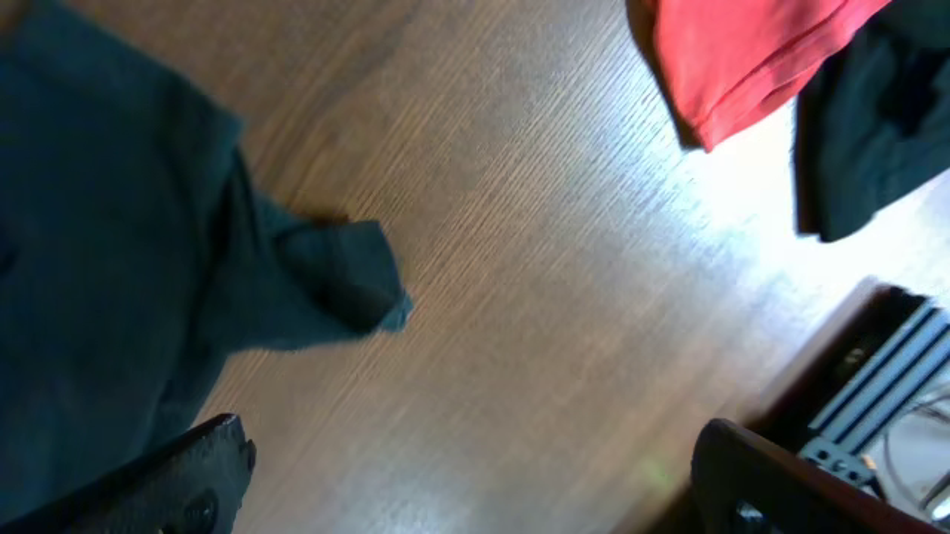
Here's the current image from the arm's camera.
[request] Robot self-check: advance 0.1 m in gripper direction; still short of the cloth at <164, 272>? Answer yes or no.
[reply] No
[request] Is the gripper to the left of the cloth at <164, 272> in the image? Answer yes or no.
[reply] No
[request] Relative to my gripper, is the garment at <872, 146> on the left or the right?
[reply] right
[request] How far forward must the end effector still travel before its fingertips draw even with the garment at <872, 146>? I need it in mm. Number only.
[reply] 182
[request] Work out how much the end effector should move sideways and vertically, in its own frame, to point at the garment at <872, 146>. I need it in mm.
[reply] right by 208, up by 25
